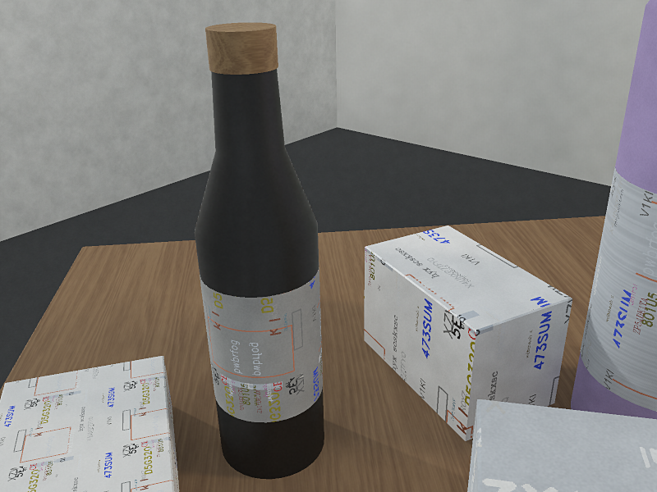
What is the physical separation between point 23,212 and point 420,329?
2.379 meters

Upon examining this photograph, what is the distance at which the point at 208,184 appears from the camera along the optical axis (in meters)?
0.293

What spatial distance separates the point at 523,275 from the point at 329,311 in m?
0.166

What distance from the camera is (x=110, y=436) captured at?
32.1 cm

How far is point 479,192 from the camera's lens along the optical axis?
8.946 feet

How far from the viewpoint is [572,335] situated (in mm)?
460

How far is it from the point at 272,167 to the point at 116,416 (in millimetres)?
161

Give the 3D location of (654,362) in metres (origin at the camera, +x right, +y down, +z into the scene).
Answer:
(0.164, 0.059, 0.319)

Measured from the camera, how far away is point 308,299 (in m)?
0.309

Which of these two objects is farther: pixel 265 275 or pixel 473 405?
pixel 473 405

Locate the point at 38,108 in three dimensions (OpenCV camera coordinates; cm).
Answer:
(-107.8, -51.1, 235.1)

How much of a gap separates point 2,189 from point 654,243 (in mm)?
2454

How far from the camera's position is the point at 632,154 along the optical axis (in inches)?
11.87

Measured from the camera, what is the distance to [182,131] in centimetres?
287.3

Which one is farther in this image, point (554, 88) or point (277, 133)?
point (554, 88)

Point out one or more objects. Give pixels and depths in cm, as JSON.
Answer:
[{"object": "box", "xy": [463, 324], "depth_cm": 34.1}]

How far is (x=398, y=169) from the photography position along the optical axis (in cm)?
301.3

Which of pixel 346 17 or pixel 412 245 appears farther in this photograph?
pixel 346 17
